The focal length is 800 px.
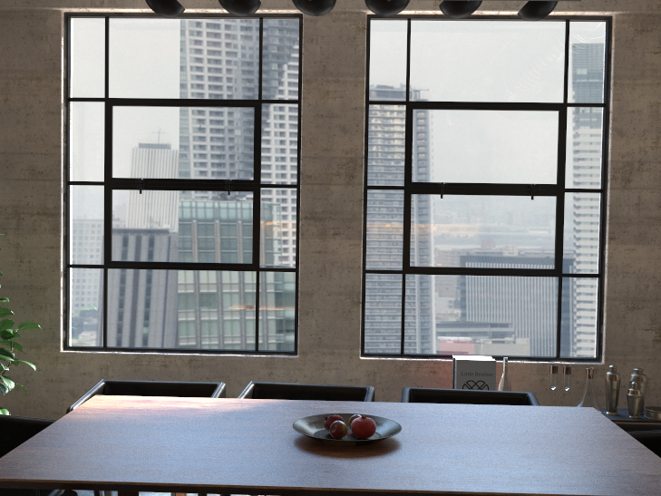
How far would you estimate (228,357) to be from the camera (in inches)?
235

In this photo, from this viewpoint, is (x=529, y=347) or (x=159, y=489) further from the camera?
(x=529, y=347)

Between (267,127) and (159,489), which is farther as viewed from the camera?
(267,127)

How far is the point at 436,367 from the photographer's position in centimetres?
593

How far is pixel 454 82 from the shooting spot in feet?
19.5

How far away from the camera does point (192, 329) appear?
6045 millimetres

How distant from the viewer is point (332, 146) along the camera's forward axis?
19.4ft

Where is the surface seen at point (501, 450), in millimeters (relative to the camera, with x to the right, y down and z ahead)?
(653, 771, 3065)

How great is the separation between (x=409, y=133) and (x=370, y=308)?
1.33 meters

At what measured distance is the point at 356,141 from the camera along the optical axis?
19.4 feet

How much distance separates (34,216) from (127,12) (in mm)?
1666

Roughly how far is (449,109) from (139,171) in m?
2.35

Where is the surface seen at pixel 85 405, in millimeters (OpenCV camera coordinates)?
(-1123, 724, 3668)

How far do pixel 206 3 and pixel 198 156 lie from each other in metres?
1.11

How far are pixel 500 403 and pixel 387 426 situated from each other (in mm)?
1195

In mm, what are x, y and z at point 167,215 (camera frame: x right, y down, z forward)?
(-1225, -245, 6024)

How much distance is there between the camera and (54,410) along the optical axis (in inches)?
237

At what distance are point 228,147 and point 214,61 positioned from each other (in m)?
0.65

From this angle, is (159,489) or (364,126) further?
(364,126)

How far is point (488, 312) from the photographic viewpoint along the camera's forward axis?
19.6ft

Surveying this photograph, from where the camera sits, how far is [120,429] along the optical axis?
3.26 m
